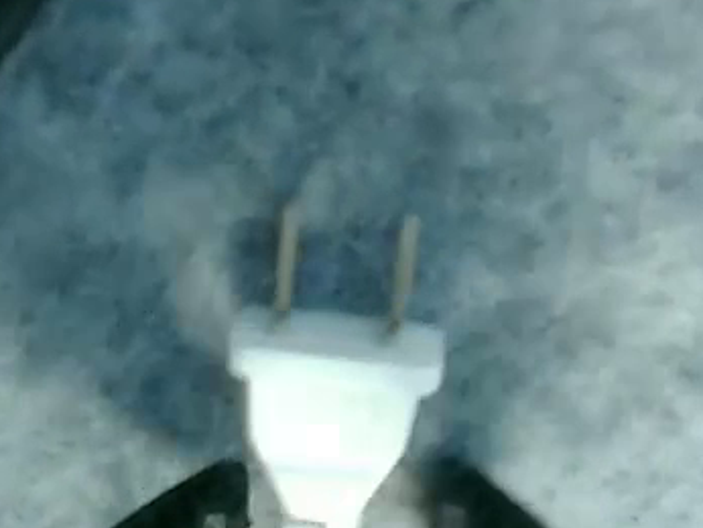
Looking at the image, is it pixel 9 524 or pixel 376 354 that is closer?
pixel 376 354

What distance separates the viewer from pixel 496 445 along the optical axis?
0.407ft

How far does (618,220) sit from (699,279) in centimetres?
1.3

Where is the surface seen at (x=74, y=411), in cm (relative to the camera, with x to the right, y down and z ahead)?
(-3.7, 2.0, 12.2)

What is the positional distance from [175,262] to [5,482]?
0.042 metres

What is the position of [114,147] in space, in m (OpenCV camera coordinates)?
(-0.029, -0.014, 0.111)

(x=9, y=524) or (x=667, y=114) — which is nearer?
(x=667, y=114)

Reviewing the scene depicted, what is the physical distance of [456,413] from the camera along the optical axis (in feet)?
0.401

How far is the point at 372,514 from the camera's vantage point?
128 mm

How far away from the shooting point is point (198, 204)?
11.4 cm

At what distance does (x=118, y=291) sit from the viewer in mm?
117

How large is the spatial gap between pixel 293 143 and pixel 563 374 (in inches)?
1.81

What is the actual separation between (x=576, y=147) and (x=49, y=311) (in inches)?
2.71

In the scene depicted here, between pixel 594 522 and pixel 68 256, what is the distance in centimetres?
8.1

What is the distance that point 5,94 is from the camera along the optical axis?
0.109 meters

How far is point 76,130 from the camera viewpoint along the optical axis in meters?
0.111

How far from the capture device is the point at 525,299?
0.379ft

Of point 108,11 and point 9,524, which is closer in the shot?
point 108,11

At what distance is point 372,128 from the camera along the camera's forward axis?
11.0 cm

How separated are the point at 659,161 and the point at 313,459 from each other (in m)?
0.054

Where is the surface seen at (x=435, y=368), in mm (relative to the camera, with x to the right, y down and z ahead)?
(10, 12, 108)
